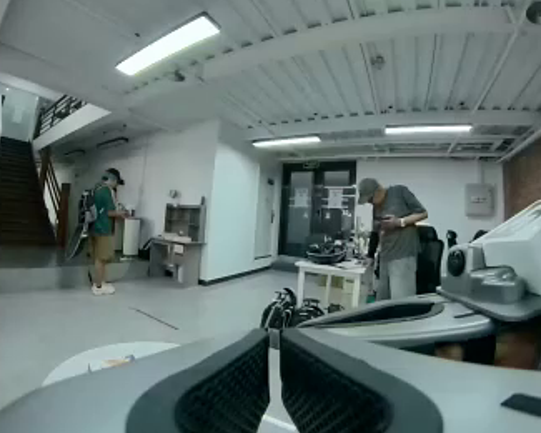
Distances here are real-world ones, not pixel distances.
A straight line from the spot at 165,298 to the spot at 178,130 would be 2.96m long.
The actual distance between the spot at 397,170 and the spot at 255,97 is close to 3.21m.
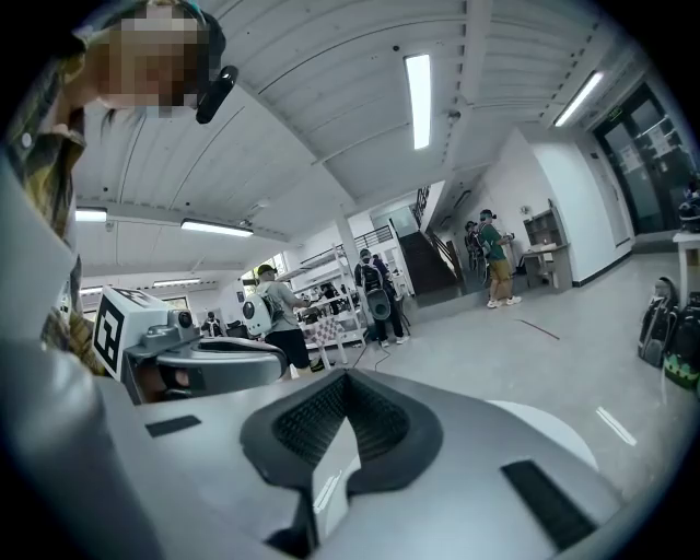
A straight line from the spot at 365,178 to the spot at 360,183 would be 0.13m long.
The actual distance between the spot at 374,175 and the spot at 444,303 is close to 2.71m.
